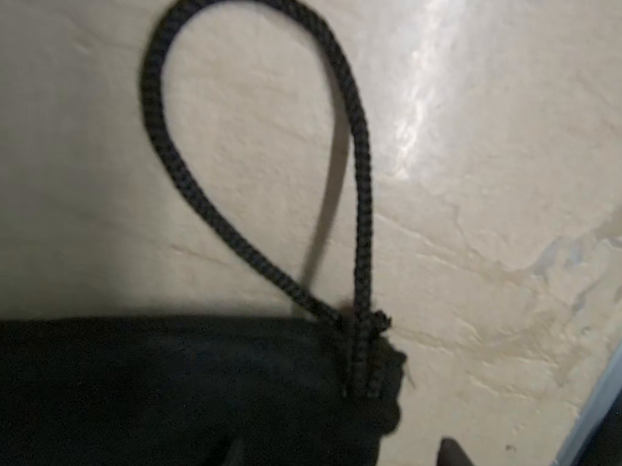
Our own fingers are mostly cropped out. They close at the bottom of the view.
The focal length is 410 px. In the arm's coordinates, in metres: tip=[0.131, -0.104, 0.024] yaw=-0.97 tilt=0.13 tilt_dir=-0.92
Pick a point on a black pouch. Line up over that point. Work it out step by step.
Black pouch: at (53, 462)
Where the gripper would land: (339, 437)
Gap right in the image ~ -0.063 m
Gap up in the image ~ 0.005 m (measured in the arm's xy plane; from this camera angle, the point appears below the landing spot)
Image right, in the arm's axes = (cos(yaw), sin(yaw)) = (cos(-0.97), sin(-0.97)) = (0.565, -0.825)
Image up, in the arm's axes = (-sin(yaw), cos(yaw)) = (0.825, 0.565)
Move = gap right * image right + gap up * image up = -0.063 * (0.565, -0.825) + 0.005 * (0.825, 0.565) = (-0.031, 0.055) m
Goal = tip + move = (0.131, -0.104) + (-0.031, 0.055) = (0.100, -0.049) m
Length of the move = sqrt((-0.031)**2 + 0.055**2) = 0.063 m
Lined up to begin with (within 0.02 m)? 0.063 >= 0.02, so no
